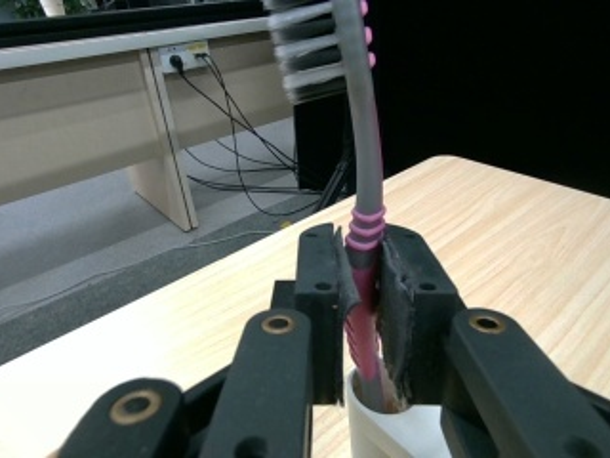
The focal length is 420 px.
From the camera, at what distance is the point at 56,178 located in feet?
4.485

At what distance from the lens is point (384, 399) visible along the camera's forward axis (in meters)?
0.095

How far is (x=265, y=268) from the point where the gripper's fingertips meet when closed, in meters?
0.233

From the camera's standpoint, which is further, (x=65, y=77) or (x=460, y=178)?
(x=65, y=77)

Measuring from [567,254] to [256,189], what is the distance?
1756 millimetres

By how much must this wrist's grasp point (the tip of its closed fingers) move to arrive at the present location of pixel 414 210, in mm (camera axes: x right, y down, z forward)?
(92, -25, 285)

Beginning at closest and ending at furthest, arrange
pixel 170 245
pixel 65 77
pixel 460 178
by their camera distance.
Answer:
pixel 460 178
pixel 65 77
pixel 170 245

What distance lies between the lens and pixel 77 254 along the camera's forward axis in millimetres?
1682

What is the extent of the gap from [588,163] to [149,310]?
40.21 inches

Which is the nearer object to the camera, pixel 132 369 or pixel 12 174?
pixel 132 369

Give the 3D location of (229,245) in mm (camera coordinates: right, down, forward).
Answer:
(-291, 63, 1630)

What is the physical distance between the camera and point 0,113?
47.81 inches

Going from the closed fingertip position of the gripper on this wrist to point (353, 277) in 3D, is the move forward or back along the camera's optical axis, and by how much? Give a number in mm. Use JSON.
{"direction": "back", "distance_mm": 18}

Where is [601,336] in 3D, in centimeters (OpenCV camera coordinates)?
(18.4, 6.7, 24.6)

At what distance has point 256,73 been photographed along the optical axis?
162.3 cm

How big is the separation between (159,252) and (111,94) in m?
0.599

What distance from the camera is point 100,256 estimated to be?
1.659 m

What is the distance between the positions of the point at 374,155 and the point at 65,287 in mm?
1673

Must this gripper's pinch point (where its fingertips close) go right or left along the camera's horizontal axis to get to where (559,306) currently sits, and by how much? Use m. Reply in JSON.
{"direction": "right", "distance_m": 0.158}

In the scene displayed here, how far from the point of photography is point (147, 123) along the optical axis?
1.470 m

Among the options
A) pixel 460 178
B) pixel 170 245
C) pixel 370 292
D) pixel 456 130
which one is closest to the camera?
pixel 370 292

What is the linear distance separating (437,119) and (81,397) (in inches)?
45.62

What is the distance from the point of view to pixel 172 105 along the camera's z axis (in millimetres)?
1485

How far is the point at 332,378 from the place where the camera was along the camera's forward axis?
80mm

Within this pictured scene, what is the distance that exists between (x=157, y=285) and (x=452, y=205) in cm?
127.2

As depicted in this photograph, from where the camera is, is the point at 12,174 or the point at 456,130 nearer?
the point at 456,130

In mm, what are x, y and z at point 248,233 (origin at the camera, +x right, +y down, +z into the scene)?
(-224, 19, 1681)
